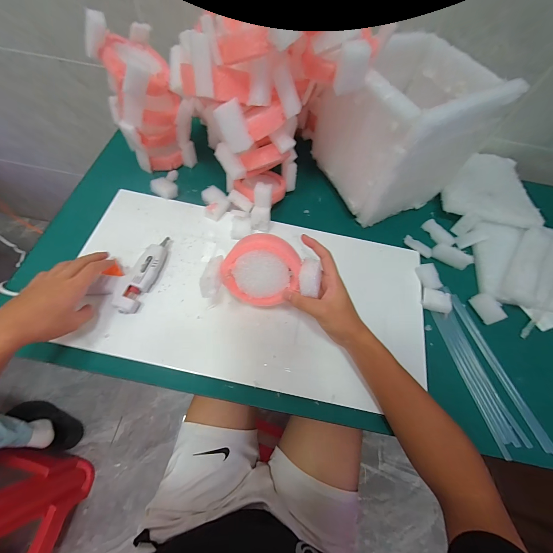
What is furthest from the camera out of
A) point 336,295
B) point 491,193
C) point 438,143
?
point 491,193

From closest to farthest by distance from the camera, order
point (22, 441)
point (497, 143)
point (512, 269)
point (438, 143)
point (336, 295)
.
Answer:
point (336, 295), point (438, 143), point (512, 269), point (497, 143), point (22, 441)

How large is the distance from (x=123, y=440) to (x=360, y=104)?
1.264 metres

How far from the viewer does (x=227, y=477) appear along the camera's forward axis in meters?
0.445

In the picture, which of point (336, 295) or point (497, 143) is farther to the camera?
point (497, 143)

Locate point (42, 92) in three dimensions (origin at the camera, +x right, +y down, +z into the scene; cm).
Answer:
(-65.6, -51.6, 75.0)

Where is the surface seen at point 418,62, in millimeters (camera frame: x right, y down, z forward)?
(265, -401, 502)

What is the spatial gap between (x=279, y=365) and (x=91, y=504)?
1046mm

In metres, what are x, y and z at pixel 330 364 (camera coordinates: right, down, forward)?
(0.082, 0.133, 0.408)

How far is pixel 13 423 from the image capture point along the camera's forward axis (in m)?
0.830

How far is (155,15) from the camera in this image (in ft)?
1.799

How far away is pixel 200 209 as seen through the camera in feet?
1.687

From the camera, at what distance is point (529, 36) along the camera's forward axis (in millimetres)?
480

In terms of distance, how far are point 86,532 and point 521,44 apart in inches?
67.72

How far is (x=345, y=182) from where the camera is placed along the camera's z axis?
20.65 inches

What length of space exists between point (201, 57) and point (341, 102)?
233mm

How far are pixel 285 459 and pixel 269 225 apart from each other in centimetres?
43.3

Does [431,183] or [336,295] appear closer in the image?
[336,295]

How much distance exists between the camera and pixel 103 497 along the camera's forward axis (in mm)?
929

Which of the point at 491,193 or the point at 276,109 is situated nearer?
the point at 276,109

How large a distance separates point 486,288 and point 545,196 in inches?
16.09

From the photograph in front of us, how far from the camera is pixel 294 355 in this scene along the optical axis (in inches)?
16.26

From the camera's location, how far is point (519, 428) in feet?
1.296
